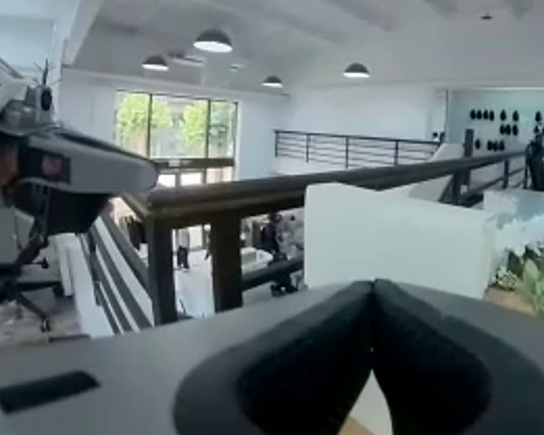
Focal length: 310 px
Do you think the point at x=442, y=53 or the point at x=419, y=229 is closer to the camera? Answer in a sentence.
Answer:
The point at x=419, y=229 is the nearer one.
Please report the distance between the lens and the point at x=209, y=42. Answer in a sentence.
Answer:
The depth is 3.7 m.
quick q: the point at x=221, y=40 farther from cam than the point at x=84, y=115? Write 1 for yes and 0 for no.
Answer:
0
Measure how far the point at x=419, y=229 and the point at x=442, y=53 are from each other. Tell me briefly.
Answer:
Roughly 6.5 m in a straight line.
